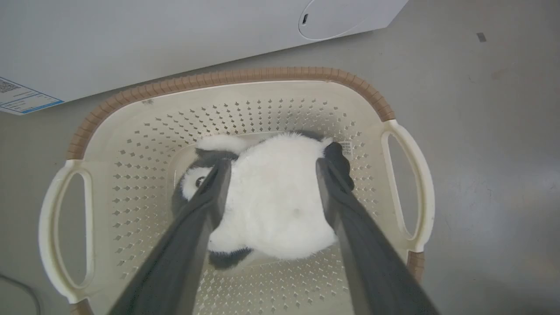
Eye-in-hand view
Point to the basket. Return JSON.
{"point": [245, 75]}
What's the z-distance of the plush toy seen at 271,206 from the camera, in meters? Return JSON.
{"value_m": 0.223}
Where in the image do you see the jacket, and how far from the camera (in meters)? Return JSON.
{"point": null, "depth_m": null}
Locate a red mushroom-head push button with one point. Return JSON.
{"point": null}
